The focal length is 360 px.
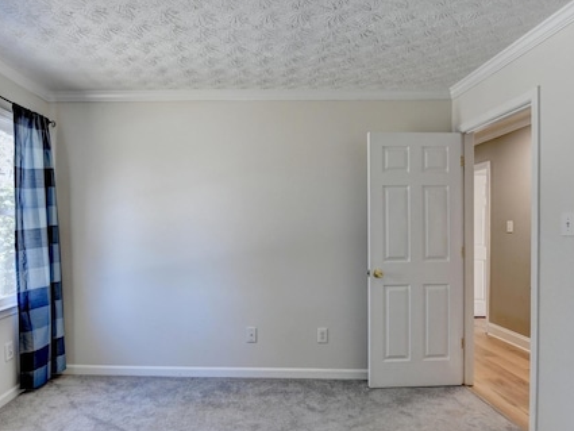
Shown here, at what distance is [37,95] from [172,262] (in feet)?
5.63

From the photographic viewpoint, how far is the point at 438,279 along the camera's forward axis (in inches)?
111

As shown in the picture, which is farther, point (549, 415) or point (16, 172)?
point (16, 172)

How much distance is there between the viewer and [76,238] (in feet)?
9.51

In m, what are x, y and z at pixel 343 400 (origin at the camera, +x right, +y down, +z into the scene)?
(0.41, 1.36, 2.54)

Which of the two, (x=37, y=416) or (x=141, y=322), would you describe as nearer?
(x=37, y=416)

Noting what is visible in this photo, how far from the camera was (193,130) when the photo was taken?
3.00m

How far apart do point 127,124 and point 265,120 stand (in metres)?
1.16

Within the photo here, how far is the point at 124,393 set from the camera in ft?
8.31

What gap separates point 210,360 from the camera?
9.52 feet

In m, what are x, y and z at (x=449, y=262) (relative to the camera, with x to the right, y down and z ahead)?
(1.25, 0.38, 2.84)

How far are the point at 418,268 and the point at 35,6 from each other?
9.55ft

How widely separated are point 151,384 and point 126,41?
248 cm

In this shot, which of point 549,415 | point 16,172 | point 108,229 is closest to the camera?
point 549,415

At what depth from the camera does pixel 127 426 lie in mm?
2111

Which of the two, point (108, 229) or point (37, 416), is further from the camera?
point (108, 229)

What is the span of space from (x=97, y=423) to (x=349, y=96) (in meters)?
3.03

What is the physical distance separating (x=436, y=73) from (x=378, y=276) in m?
1.56

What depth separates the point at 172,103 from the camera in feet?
9.80

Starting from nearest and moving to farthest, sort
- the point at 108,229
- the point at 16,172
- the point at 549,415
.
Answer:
the point at 549,415
the point at 16,172
the point at 108,229

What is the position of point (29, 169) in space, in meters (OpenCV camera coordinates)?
(-1.93, -0.34, 2.55)

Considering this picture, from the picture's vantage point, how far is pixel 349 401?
8.27ft

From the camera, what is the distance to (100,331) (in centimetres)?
287
